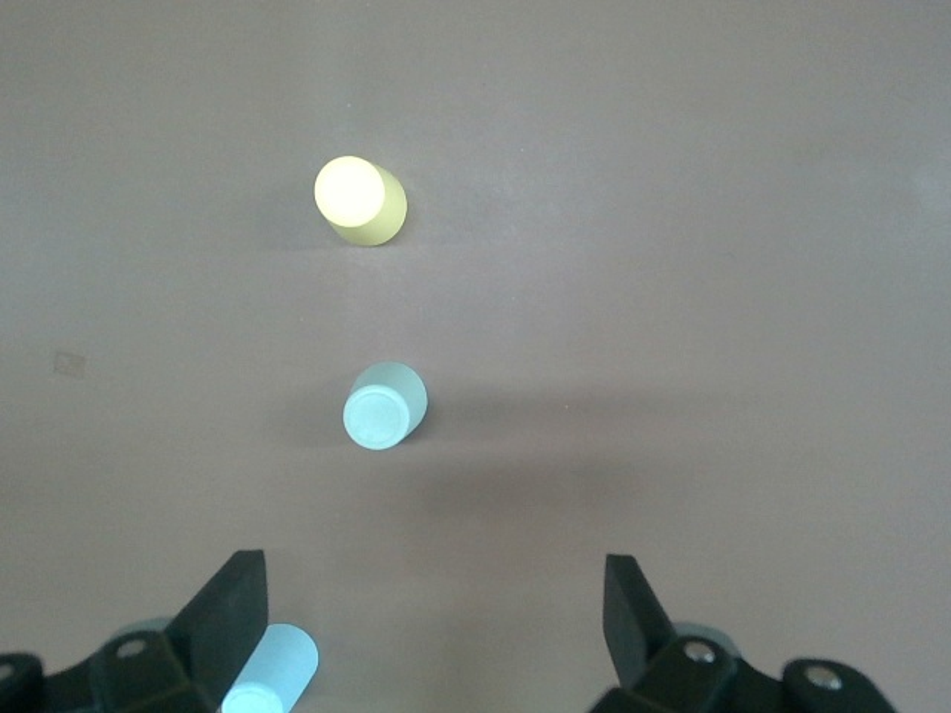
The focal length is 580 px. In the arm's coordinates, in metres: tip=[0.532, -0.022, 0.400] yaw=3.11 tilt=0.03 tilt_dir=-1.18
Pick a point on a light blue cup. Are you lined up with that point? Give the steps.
Light blue cup: pixel (384, 409)
Where the gripper would land: (469, 382)
Offset right in the image ~ -0.070 m
Offset up in the image ~ -0.010 m
Image right, in the arm's axes = (cos(yaw), sin(yaw)) = (cos(3.11), sin(3.11)) = (-1.000, 0.032)
Image up, in the arm's axes = (-sin(yaw), cos(yaw)) = (-0.032, -1.000)
Move = offset right * image right + offset up * image up = -0.070 * (-1.000, 0.032) + (-0.010) * (-0.032, -1.000) = (0.070, 0.008) m
Target = tip + move = (0.532, -0.022) + (0.070, 0.008) = (0.602, -0.014) m
Length of the move = sqrt(0.070**2 + 0.008**2) = 0.070 m
Lined up (within 0.02 m)? 0.070 >= 0.02, so no
